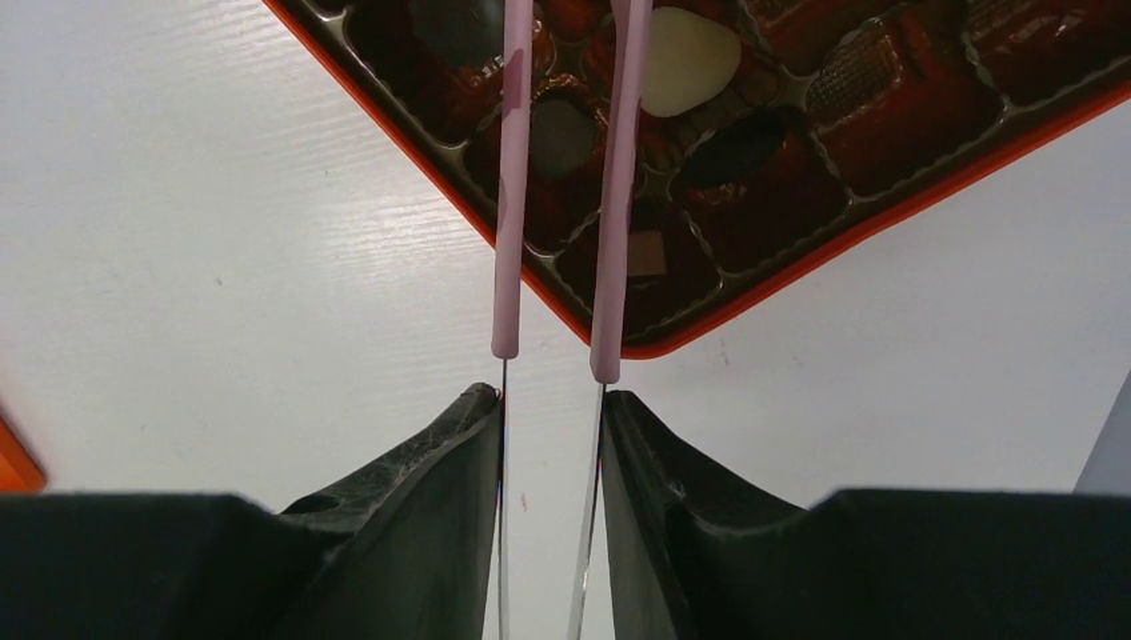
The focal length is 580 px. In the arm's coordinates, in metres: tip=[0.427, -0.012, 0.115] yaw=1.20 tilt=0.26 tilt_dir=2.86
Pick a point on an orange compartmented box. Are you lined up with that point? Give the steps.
Orange compartmented box: pixel (802, 266)
Spot straight below the gripper: (556, 298)
Offset right in the picture ≈ 0.075 m
Offset up in the picture ≈ 0.013 m
Picture right, in the arm's axes = (cos(yaw), sin(yaw)) = (cos(1.20), sin(1.20)) = (0.362, 0.932)
Picture up, in the arm's axes = (-sin(yaw), cos(yaw)) = (-0.932, 0.362)
Move = offset right * picture right + offset up * picture up = 0.075 * (0.362, 0.932) + 0.013 * (-0.932, 0.362) = (0.015, 0.075) m
Goal = tip + move = (0.427, -0.012) + (0.015, 0.075) = (0.442, 0.063) m
Distance to move = sqrt(0.015^2 + 0.075^2) = 0.076 m
Lined up (within 0.02 m)? 0.076 >= 0.02, so no
